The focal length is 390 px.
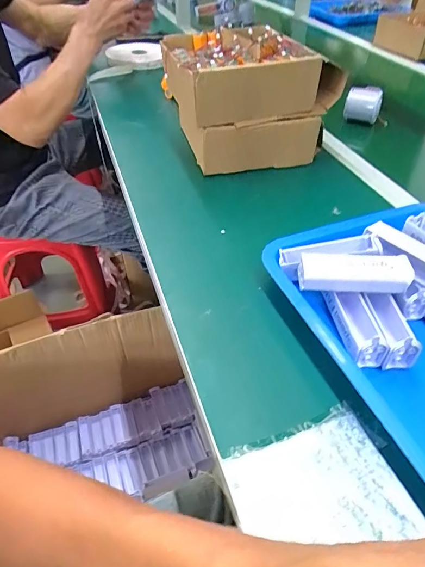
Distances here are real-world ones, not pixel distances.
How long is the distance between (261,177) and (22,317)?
843 millimetres

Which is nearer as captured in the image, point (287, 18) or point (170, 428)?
point (170, 428)

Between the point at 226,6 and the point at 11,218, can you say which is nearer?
the point at 11,218

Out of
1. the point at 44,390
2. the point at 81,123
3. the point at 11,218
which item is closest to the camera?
the point at 44,390

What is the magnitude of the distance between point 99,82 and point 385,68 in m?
0.86

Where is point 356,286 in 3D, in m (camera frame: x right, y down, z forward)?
(0.138, 0.003, 0.373)

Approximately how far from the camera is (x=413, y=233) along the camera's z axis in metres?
0.42

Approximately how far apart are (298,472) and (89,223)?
31.21 inches

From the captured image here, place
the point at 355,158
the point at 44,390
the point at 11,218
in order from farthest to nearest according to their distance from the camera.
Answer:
the point at 11,218
the point at 44,390
the point at 355,158

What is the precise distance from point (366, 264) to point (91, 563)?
0.32 meters

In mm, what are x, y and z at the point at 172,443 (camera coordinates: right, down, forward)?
(-100, 393, 955)

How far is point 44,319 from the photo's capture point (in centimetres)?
115.5

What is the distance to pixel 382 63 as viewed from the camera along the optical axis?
3.945ft

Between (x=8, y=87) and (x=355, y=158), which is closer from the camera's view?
(x=355, y=158)

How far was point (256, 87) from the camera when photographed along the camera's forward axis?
0.54 metres

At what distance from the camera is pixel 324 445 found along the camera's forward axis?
0.994ft

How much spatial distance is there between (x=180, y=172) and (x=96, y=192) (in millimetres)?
386

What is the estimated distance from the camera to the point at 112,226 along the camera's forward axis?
3.119 ft

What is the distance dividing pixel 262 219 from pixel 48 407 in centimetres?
64.7

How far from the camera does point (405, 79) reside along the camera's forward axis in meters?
1.16

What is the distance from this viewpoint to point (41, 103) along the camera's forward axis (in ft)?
2.42

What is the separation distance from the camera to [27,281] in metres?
1.59

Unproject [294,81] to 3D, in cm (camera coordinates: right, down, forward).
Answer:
(11.7, -29.0, 55.8)
